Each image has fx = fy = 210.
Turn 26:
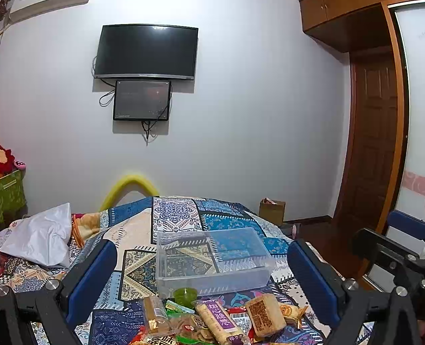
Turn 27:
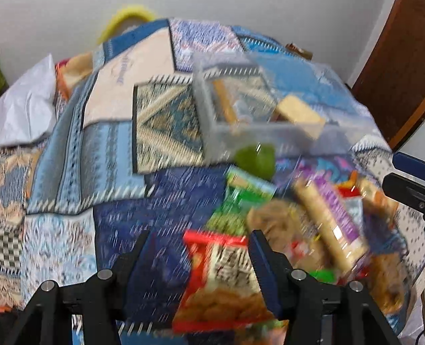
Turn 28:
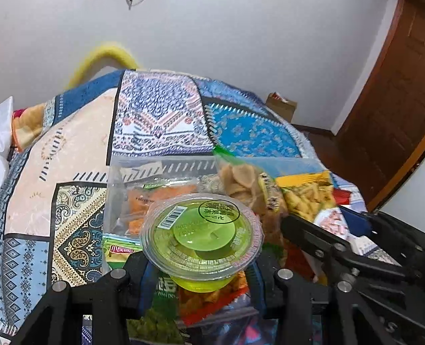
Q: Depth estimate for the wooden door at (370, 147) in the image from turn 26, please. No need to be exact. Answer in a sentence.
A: I'd estimate 162 cm.
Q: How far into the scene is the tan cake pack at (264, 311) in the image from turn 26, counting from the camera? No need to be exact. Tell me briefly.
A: 28 cm.
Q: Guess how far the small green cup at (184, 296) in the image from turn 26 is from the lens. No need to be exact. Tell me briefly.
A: Looks like 35 cm.
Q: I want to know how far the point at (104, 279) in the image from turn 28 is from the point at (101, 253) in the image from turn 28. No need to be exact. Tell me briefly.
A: Just about 16 cm.
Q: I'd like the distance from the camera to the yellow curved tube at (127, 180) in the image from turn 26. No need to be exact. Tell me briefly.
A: Roughly 144 cm from the viewpoint.
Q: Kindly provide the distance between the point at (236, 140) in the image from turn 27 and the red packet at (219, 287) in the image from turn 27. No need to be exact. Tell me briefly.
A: Estimated: 15 cm.
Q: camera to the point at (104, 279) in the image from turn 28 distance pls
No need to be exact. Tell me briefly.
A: Roughly 7 cm.
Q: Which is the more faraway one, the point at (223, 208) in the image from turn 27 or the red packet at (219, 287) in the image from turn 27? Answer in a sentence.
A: That would be the point at (223, 208) in the image from turn 27.
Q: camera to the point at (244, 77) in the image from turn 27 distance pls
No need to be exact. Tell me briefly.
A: Estimated at 36 cm.
